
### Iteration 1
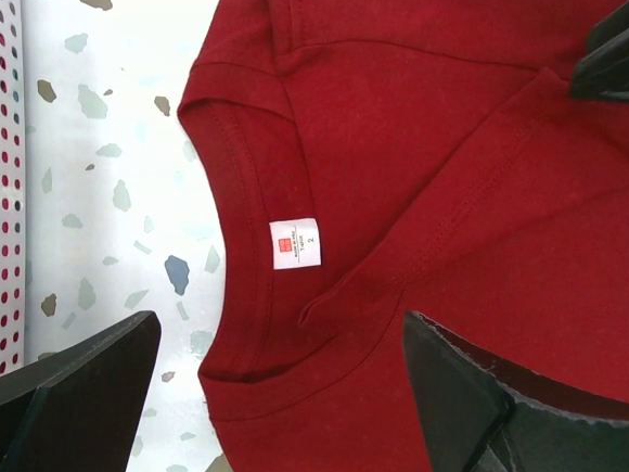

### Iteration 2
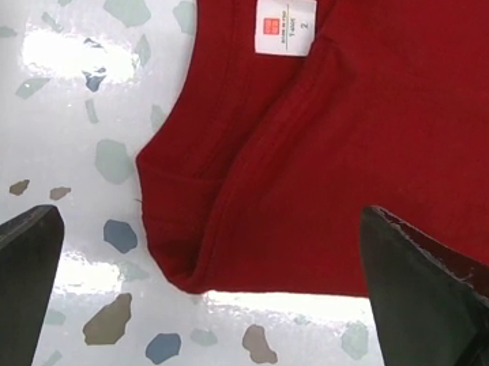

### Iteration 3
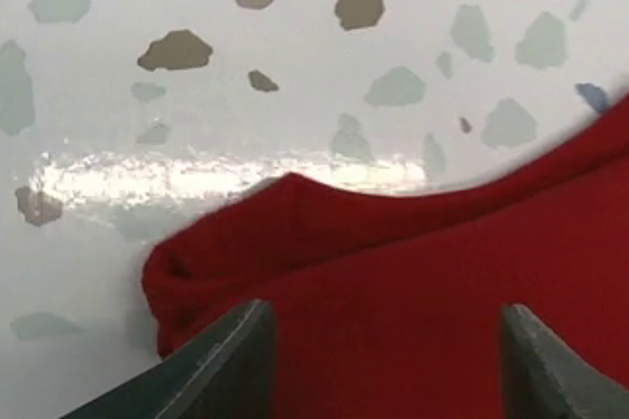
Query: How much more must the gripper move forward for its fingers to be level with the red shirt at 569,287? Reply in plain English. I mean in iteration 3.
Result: 0.056 metres more.
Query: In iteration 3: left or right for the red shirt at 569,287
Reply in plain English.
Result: I'd say right.
